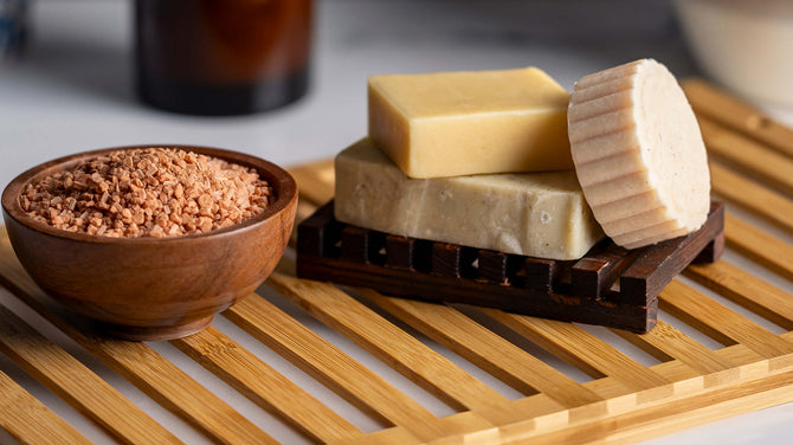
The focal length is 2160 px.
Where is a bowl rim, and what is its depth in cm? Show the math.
Position in the image: (226, 154)
Edge pixels: (1, 201), (297, 189)
Span in pixels = √((297 − 1)² + (201 − 189)²) = 296 px
Real span ≈ 9.2 cm
Depth = focal length × real span ÷ span in pixels = 2160 × 9.2 ÷ 296 = 67.1 cm
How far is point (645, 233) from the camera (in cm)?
66.9
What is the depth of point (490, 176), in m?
0.677
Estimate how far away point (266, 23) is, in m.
0.876
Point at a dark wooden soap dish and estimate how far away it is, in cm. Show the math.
Position in the image: (507, 276)
Edge pixels: (297, 258), (716, 258)
Span in pixels = 716 − 297 = 419 px
Real span ≈ 13.2 cm
Depth = focal length × real span ÷ span in pixels = 2160 × 13.2 ÷ 419 = 68.0 cm
